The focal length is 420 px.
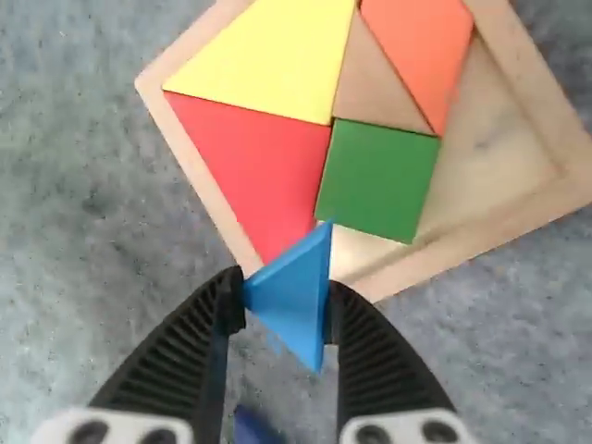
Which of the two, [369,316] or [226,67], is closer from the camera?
[369,316]

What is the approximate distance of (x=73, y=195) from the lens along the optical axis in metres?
0.237

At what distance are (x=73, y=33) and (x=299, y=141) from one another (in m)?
0.149

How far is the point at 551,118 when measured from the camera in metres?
0.143

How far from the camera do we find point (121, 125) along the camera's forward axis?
0.220 m

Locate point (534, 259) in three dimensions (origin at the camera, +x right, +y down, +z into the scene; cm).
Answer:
(8.5, 1.5, 14.7)

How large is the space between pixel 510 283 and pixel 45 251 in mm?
247

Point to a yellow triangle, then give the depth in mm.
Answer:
(268, 60), 169 mm

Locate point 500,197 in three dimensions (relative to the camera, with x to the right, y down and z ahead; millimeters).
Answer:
(76, -7, 154)

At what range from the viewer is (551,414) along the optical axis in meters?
0.156

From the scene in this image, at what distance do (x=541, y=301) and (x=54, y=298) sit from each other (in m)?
0.258

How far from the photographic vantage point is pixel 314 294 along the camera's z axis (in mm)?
118

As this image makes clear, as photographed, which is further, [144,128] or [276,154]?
[144,128]

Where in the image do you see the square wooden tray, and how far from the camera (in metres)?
[533, 120], 0.146 metres

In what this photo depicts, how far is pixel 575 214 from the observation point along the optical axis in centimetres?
14.1

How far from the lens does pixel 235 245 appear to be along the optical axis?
0.196m

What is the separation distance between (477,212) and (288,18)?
0.103 metres

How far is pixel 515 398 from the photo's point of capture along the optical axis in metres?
0.161

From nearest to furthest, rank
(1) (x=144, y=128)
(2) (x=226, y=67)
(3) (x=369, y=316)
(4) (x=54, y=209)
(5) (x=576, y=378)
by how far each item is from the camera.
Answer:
(3) (x=369, y=316) < (5) (x=576, y=378) < (2) (x=226, y=67) < (1) (x=144, y=128) < (4) (x=54, y=209)

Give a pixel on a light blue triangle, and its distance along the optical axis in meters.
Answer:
[294, 299], 0.121 meters
